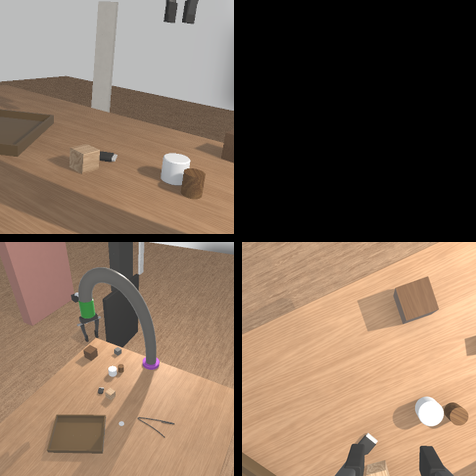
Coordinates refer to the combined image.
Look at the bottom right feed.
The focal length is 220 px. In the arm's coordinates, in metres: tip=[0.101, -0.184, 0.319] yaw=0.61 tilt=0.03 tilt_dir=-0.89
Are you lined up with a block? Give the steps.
Block: at (415, 300)
Going straight down, the gripper lands at: (384, 391)
Gap right in the image ≈ 0.044 m
Gap up in the image ≈ 0.155 m
Image right, in the arm's axes = (cos(yaw), sin(yaw)) = (cos(0.61), sin(0.61)) = (0.820, 0.573)
Image up, in the arm's axes = (-sin(yaw), cos(yaw)) = (-0.573, 0.820)
Move = gap right · image right + gap up · image up = 0.044 · (0.820, 0.573) + 0.155 · (-0.573, 0.820) = (-0.053, 0.152) m
Goal = tip + move = (0.101, -0.184) + (-0.053, 0.152) = (0.048, -0.032) m
Length of the move = √((-0.053)² + 0.152²) = 0.161 m
Lined up (within 0.02 m)? 0.161 ≥ 0.02, so no
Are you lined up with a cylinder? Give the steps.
Cylinder: at (429, 411)
Going straight down, the gripper lands at: (384, 391)
Gap right in the image ≈ 0.075 m
Gap up in the image ≈ -0.024 m
Image right, in the arm's axes = (cos(yaw), sin(yaw)) = (cos(0.61), sin(0.61)) = (0.820, 0.573)
Image up, in the arm's axes = (-sin(yaw), cos(yaw)) = (-0.573, 0.820)
Move = gap right · image right + gap up · image up = 0.075 · (0.820, 0.573) + (-0.024) · (-0.573, 0.820) = (0.075, 0.023) m
Goal = tip + move = (0.101, -0.184) + (0.075, 0.023) = (0.176, -0.161) m
Length of the move = √(0.075² + 0.023²) = 0.078 m
Lined up (within 0.02 m)? 0.078 ≥ 0.02, so no
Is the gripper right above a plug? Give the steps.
Plug: at (368, 443)
Going straight down, the gripper lands at: (384, 391)
Gap right in the image ≈ -0.027 m
Gap up in the image ≈ -0.093 m
Image right, in the arm's axes = (cos(yaw), sin(yaw)) = (cos(0.61), sin(0.61)) = (0.820, 0.573)
Image up, in the arm's axes = (-sin(yaw), cos(yaw)) = (-0.573, 0.820)
Move = gap right · image right + gap up · image up = -0.027 · (0.820, 0.573) + (-0.093) · (-0.573, 0.820) = (0.031, -0.092) m
Goal = tip + move = (0.101, -0.184) + (0.031, -0.092) = (0.132, -0.276) m
Length of the move = √(0.031² + (-0.092)²) = 0.097 m
Lined up (within 0.02 m)? 0.097 ≥ 0.02, so no
